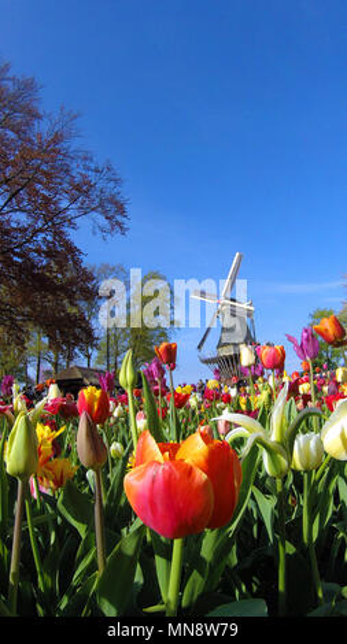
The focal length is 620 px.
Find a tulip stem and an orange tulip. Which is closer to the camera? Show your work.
Tulip stem: at (281, 547), depth ≈ 59.1 cm
Orange tulip: at (184, 484), depth ≈ 49.4 cm
Comparison: 49.4 < 59.1
Closer: orange tulip
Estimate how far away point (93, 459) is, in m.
0.640
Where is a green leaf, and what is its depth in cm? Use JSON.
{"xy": [220, 540], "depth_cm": 59.8}
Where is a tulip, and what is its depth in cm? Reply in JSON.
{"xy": [22, 472], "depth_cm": 58.4}
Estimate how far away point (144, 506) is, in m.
0.507
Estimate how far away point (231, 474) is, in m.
0.521
